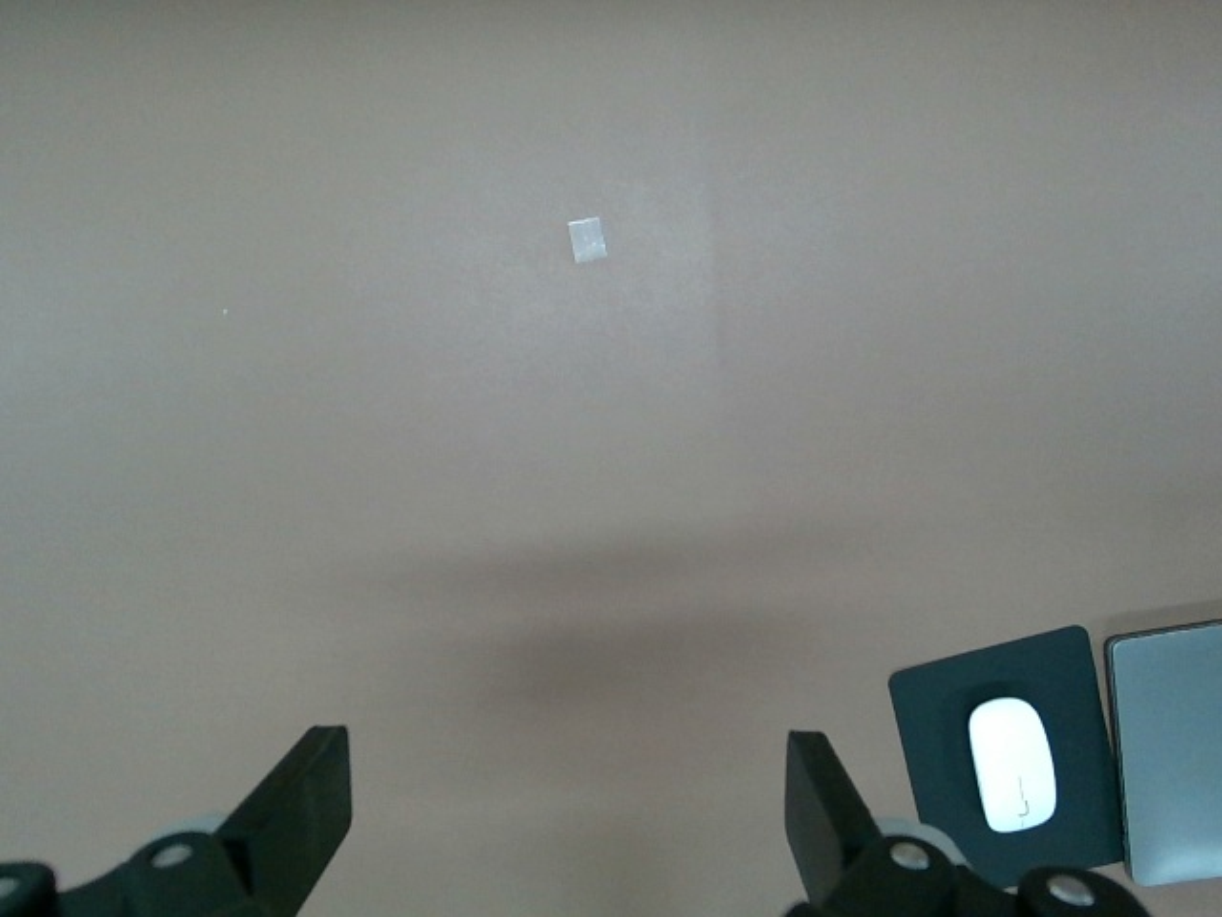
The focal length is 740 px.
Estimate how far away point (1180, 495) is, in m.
0.57
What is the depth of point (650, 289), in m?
0.55
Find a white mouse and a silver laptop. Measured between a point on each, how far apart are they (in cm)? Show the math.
White mouse: at (1012, 755), depth ≈ 57.3 cm
Silver laptop: at (1165, 673), depth ≈ 57.8 cm
Difference across the image ≈ 13.8 cm
Depth difference = 57.8 - 57.3 = 0.5 cm
Distance = √(difference across the image² + depth difference²) = √(13.8² + 0.5²) = 13.8 cm
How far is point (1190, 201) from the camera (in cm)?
54.3
